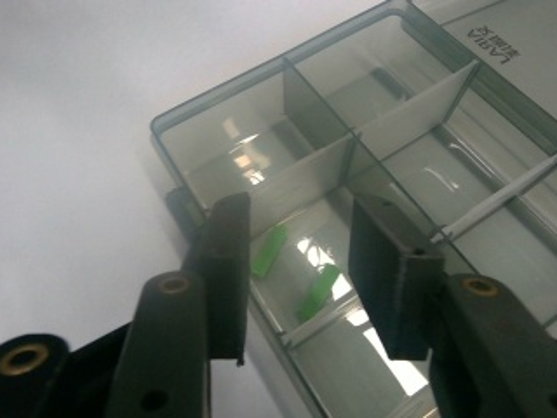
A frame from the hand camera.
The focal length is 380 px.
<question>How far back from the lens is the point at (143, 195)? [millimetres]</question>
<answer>182 mm</answer>
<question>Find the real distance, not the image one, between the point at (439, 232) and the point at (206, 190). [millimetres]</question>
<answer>105 mm</answer>
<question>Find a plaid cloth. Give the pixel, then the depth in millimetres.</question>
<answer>Not in view</answer>
